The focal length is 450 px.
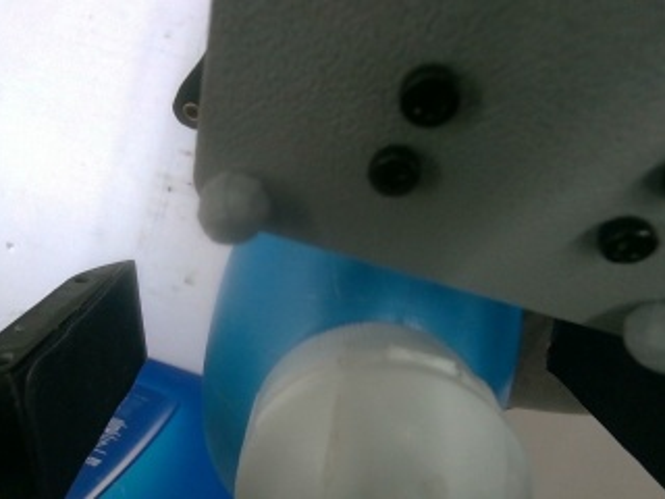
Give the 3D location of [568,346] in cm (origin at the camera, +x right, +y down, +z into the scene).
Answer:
(5.6, 2.3, 11.1)

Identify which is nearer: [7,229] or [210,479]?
[210,479]

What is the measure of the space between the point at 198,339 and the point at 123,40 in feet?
0.799

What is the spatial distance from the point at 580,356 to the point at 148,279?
0.333 meters

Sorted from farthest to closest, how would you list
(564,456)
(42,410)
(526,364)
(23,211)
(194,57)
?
(564,456)
(526,364)
(23,211)
(194,57)
(42,410)

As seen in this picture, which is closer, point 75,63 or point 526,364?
point 75,63

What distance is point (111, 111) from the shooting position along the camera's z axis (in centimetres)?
33.5

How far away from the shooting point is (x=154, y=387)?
0.343 m

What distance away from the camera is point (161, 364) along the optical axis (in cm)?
37.5

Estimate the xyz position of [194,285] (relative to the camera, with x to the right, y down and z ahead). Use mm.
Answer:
(-115, 30, 366)

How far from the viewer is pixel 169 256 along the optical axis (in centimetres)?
36.1

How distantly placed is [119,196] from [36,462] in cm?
31.2

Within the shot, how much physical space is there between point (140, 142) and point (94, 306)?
28.4 cm

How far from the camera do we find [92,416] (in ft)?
0.304

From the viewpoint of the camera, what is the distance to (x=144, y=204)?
35.1cm

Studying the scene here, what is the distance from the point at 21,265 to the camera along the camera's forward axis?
0.362m

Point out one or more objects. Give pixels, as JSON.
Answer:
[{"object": "whitish cap", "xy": [379, 416]}]

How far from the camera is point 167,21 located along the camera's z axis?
322 millimetres
